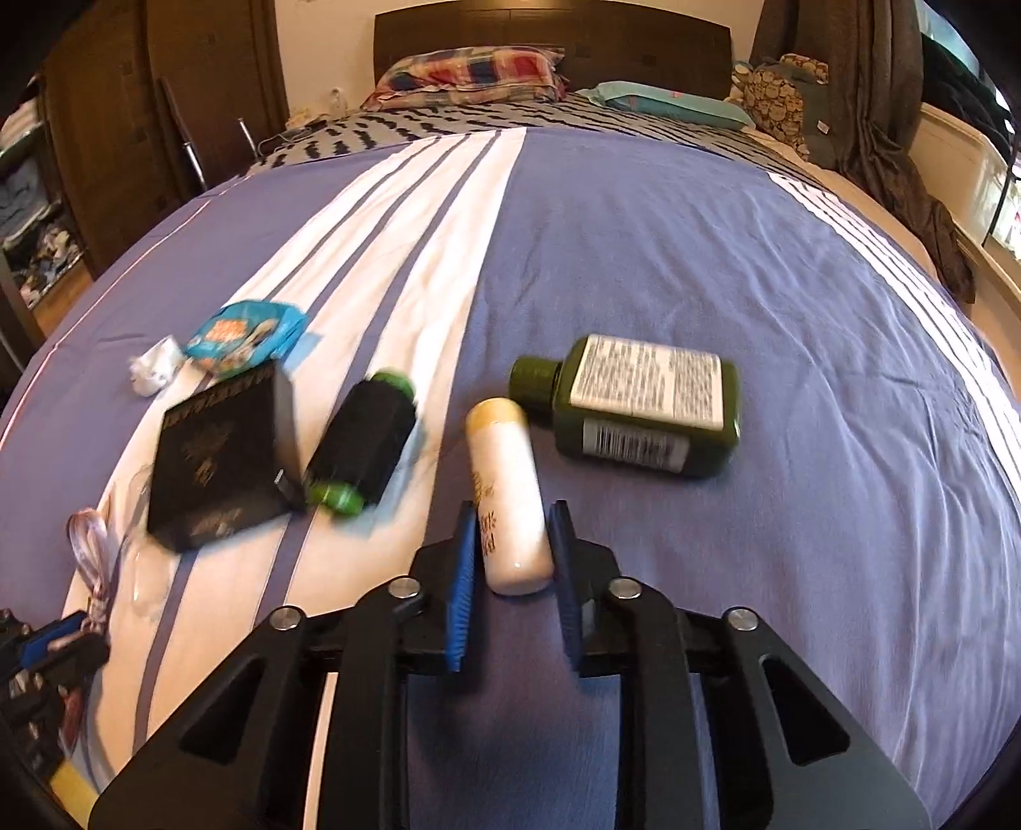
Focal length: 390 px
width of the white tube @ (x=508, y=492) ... 2.0 cm
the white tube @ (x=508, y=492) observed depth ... 11.3 cm
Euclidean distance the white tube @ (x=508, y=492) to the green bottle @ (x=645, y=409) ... 4.9 cm
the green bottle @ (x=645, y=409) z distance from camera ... 11.6 cm
